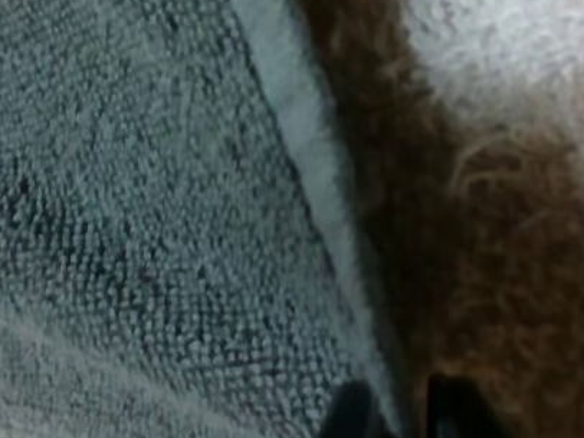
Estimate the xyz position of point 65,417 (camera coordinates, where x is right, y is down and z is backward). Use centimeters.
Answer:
(-4.8, 4.3, -19.4)

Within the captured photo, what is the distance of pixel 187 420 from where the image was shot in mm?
167

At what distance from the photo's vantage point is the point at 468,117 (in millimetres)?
125

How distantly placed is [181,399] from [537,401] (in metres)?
0.067

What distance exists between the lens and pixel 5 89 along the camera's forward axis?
0.546 ft

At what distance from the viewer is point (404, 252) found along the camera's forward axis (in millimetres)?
130

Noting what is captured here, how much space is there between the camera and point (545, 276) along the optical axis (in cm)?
12.5

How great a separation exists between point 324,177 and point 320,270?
0.052 feet

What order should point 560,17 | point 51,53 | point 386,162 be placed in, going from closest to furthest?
point 560,17 → point 386,162 → point 51,53

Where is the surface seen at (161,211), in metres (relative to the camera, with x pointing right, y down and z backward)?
(-0.022, -0.001, -0.152)

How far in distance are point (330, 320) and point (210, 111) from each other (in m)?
0.038

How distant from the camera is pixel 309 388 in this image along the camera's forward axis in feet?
0.465

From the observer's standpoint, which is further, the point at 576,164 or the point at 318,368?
the point at 318,368

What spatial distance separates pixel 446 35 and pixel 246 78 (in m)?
0.031

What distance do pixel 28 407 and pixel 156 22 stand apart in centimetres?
10.2

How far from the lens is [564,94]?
11.6cm

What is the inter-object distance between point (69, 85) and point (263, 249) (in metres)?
0.046

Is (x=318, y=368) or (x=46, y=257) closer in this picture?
(x=318, y=368)

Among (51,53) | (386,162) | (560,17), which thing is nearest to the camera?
(560,17)

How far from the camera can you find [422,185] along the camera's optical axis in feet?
0.434

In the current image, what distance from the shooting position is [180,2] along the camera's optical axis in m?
0.136

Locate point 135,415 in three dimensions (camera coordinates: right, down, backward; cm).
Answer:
(-3.1, 3.9, -17.8)

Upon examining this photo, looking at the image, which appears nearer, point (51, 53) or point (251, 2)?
point (251, 2)
